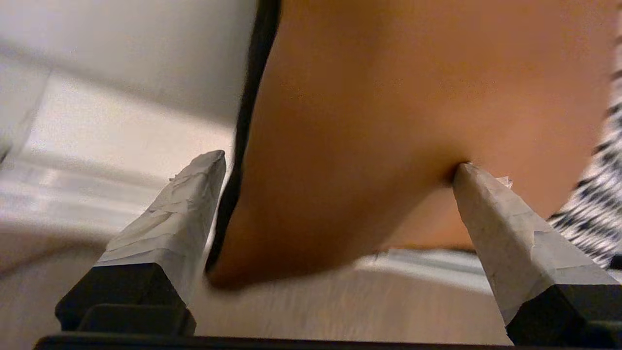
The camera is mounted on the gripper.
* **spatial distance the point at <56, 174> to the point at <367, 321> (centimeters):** 84.7
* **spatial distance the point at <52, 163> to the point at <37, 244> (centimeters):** 14.1
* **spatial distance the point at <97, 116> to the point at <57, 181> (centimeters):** 12.2
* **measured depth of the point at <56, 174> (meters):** 0.493
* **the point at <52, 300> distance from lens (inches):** 20.4
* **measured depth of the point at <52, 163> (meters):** 0.490
